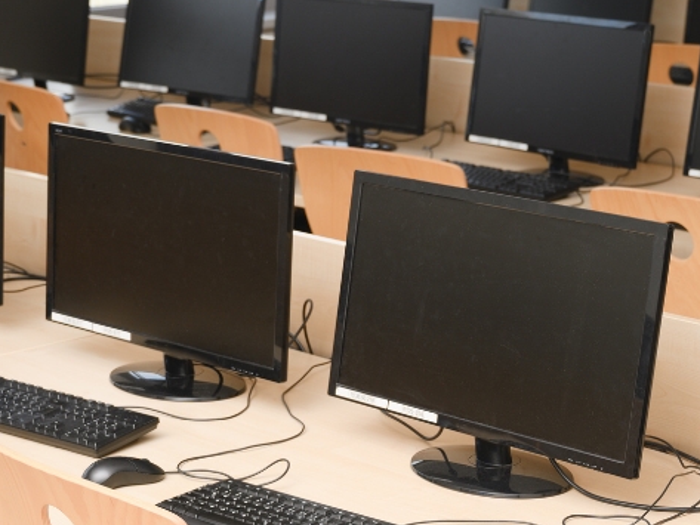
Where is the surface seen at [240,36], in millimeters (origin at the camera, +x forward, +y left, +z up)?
(4976, 338, 700)

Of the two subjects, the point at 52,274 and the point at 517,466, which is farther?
the point at 52,274

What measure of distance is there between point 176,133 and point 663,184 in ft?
4.17

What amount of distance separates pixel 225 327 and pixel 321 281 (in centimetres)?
27

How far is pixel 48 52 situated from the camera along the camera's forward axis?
5.43m

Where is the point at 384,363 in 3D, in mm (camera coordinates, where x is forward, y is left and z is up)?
(2265, -48, -141)

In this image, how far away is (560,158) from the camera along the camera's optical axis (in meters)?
4.17

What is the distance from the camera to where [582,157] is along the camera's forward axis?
403 centimetres

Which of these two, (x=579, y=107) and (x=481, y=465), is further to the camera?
(x=579, y=107)

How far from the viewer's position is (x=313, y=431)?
240cm

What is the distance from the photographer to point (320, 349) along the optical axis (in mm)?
2764

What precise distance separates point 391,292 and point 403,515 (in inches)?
13.1

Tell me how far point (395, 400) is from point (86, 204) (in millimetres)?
723

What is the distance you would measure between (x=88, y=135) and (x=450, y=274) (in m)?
0.77

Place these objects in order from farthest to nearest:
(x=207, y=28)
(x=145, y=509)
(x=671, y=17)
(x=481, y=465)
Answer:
(x=671, y=17), (x=207, y=28), (x=481, y=465), (x=145, y=509)

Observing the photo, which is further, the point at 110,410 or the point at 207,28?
the point at 207,28

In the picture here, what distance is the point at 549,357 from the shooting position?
2.08 meters

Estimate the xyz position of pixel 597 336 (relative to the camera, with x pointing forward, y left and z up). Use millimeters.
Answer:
(2027, -311, -93)

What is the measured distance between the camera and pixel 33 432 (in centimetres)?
240

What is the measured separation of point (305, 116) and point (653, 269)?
9.24 feet

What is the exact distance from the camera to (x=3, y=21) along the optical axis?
18.2 feet

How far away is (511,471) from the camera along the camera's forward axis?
86.5 inches

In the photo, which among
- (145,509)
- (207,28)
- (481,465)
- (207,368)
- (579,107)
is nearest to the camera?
(145,509)
